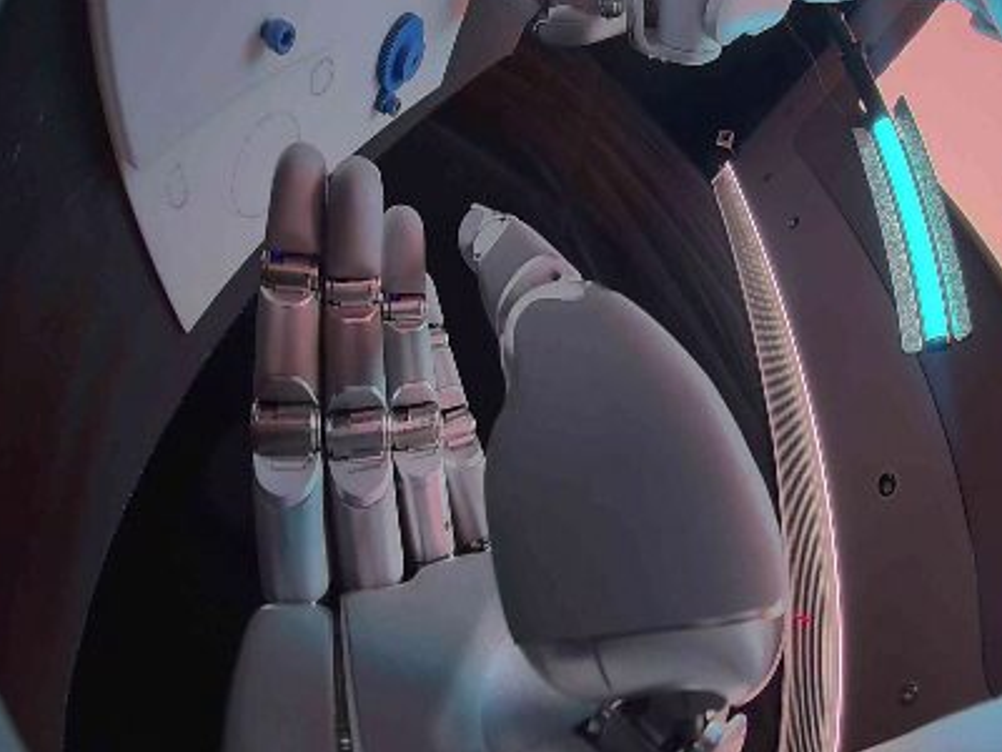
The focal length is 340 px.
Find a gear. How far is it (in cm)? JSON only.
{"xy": [399, 61], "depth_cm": 24.3}
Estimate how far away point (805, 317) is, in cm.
158.8
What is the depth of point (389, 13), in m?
0.206
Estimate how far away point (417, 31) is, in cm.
23.9
